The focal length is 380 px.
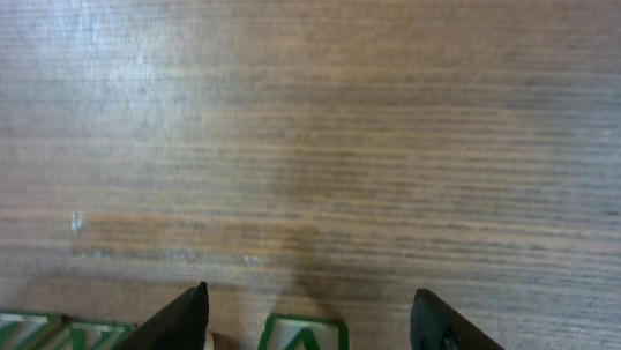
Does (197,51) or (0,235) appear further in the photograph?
(0,235)

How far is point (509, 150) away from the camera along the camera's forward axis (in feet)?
0.384

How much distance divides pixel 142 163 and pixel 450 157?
103 millimetres

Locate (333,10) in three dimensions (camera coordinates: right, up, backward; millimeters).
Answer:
(7, 50, -112)

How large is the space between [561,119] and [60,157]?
0.546 feet

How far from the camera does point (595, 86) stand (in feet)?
0.362

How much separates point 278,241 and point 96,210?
0.220 feet

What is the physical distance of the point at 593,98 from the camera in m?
0.111

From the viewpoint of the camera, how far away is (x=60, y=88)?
0.125 metres

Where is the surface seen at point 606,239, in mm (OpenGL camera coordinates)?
(96, -21, -120)

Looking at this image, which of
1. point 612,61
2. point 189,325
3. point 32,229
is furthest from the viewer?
point 32,229

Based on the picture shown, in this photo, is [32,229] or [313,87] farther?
[32,229]

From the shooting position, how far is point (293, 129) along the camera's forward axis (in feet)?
0.399

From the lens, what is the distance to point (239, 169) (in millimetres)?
126

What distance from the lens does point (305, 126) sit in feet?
0.397

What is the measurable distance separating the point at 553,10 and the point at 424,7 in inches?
1.45

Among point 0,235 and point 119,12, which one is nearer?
point 119,12

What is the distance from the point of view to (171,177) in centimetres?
12.9

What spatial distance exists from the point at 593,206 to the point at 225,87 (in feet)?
0.406

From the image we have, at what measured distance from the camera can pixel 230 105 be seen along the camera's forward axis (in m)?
0.122

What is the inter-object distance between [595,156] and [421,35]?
0.066 metres

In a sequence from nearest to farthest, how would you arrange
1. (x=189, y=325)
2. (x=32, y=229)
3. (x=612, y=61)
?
(x=189, y=325)
(x=612, y=61)
(x=32, y=229)

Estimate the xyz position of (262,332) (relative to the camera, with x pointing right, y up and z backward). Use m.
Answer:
(-0.017, -0.054, -0.130)
